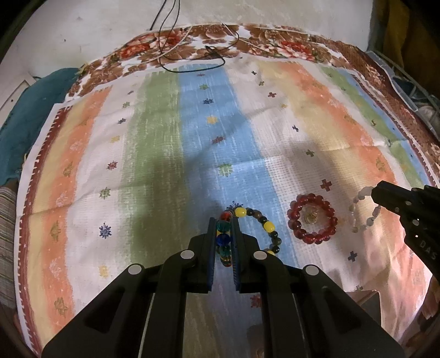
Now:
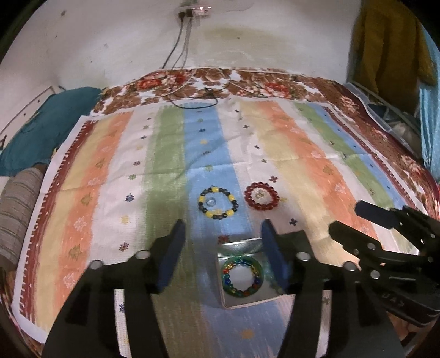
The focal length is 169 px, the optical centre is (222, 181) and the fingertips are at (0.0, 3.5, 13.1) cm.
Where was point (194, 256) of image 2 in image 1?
[217, 333]
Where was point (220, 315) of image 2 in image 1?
out of view
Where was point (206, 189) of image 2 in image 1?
[225, 212]
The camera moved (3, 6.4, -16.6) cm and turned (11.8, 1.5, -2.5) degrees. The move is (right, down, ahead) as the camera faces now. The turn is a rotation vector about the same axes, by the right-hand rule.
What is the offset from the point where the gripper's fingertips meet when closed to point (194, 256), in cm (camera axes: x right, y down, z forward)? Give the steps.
Same point in image 1: (217, 333)
Lens distortion: too large to triangulate
Depth ≈ 26.2 cm
Right of the camera ≈ -4.8 cm
Down from the camera ≈ 12.5 cm
From the fingertips = (right, down, depth) - fingertips = (-4.8, 12.5, 26.2) - (0.0, 3.5, 13.1) = (-4.8, 9.0, 13.1) cm
Between the fingers? no
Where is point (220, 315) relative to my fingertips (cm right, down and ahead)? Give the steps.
Same point in image 1: out of view, so can't triangulate
Depth ≈ 19.5 cm
Right of the camera ≈ -0.4 cm
Down from the camera ≈ 20.0 cm
From the fingertips = (right, down, depth) - fingertips = (-0.4, 20.0, 19.5) - (0.0, 3.5, 13.1) = (-0.4, 16.5, 6.4) cm
Between the fingers? no
